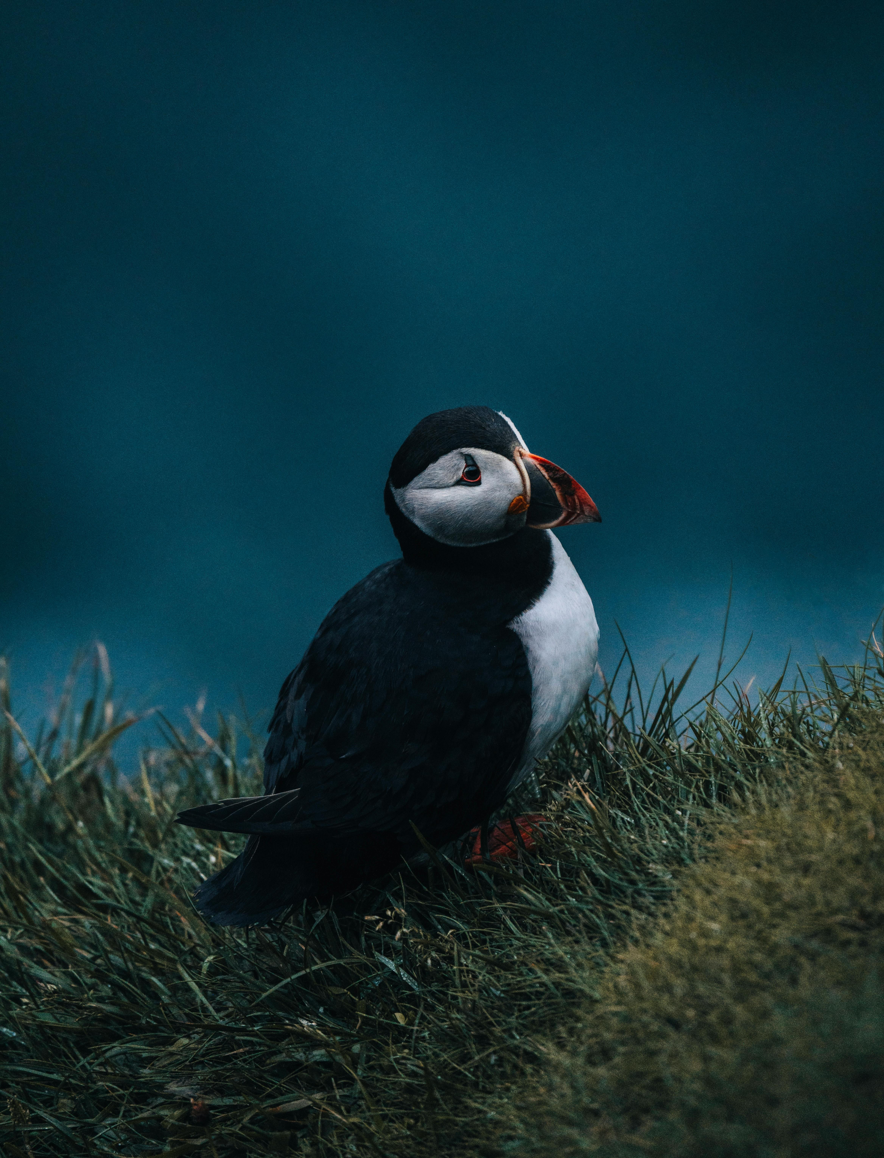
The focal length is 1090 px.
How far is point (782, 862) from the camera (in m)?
0.326
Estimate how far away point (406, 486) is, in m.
0.439
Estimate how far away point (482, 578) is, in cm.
44.6
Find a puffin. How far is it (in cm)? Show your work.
Position in the image: (421, 678)
Opposite edges: (268, 921), (549, 462)
Span in the image = √((549 - 268)² + (921 - 462)²) = 538 px
True span ≈ 21.5 cm
Depth = focal length × true span / span in the image = 1090 × 21.5 / 538 = 43.6 cm
